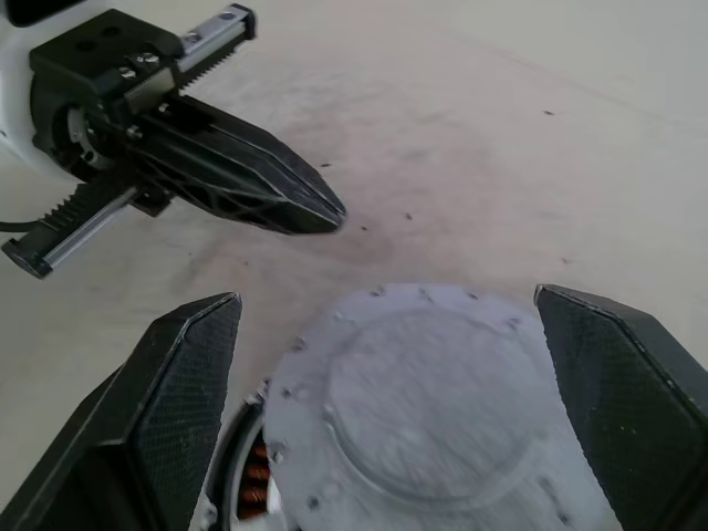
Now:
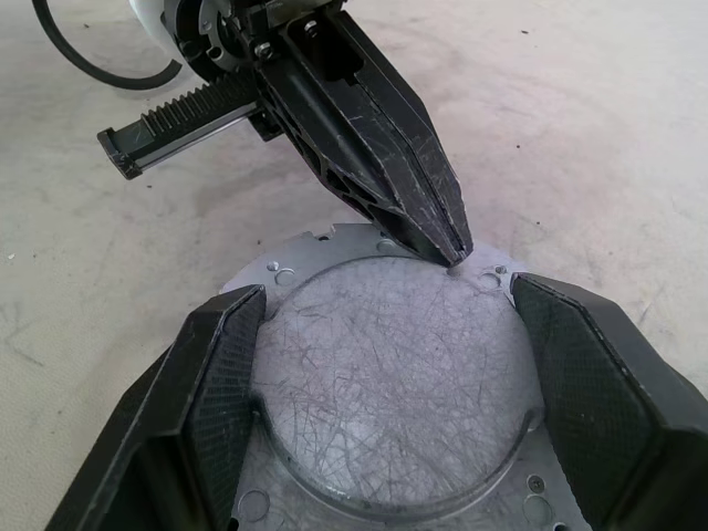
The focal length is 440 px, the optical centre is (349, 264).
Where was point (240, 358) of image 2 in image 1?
on the gripper
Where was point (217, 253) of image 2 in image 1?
hidden
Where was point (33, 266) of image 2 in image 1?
hidden
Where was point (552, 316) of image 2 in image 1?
on the gripper
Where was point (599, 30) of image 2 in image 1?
[628, 101]
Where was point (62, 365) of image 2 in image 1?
out of view
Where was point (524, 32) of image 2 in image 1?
[553, 115]
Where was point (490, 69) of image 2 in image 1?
[528, 164]
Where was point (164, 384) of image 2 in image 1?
on the gripper
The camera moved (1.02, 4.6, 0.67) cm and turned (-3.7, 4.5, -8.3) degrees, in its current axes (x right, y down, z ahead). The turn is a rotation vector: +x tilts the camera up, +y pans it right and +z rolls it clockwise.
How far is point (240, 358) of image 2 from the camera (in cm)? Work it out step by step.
Match in image 1: it moves with the camera, so can't triangulate
Estimated depth ~ 8.5 cm
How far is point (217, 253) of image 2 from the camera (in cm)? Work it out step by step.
Match in image 1: hidden, so can't triangulate
Estimated depth ~ 15.3 cm
